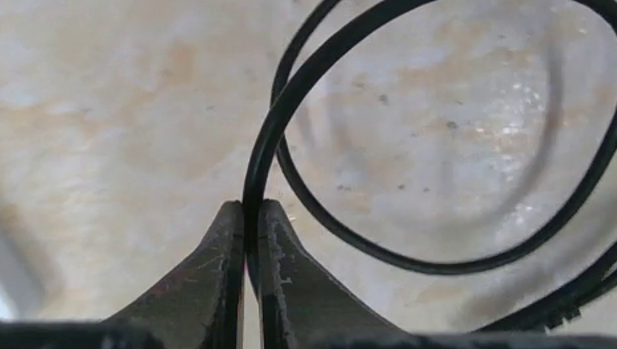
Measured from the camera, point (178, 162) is 0.252 meters away.
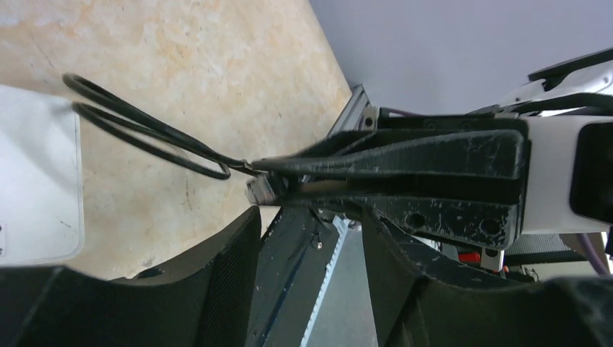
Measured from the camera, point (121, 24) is 0.270 meters away.
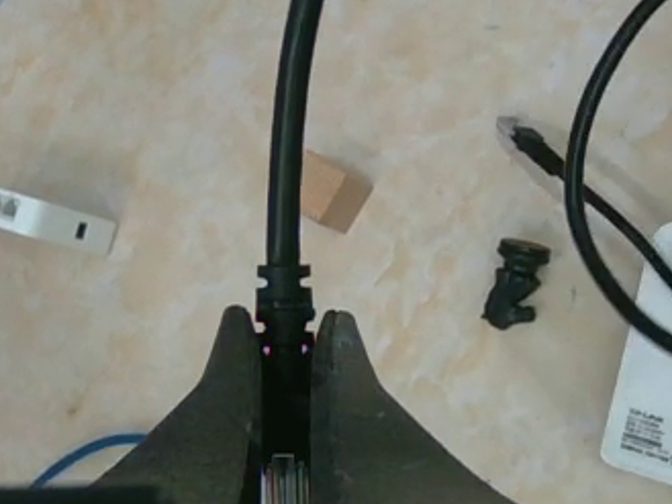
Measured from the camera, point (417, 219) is 0.452 meters away.
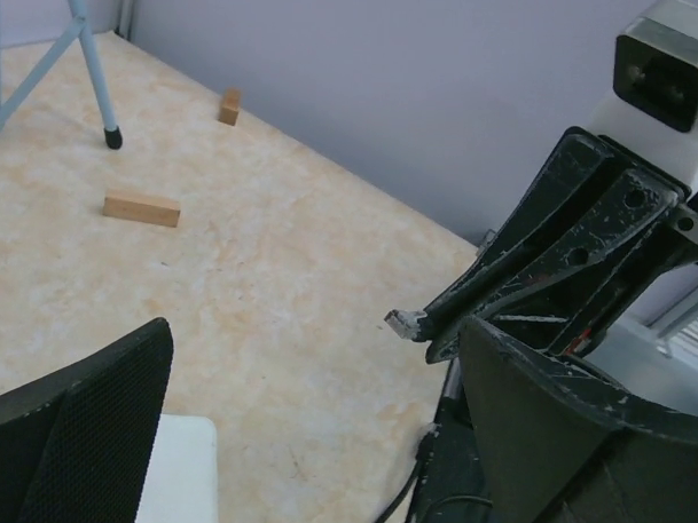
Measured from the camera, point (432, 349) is 0.234 meters away.
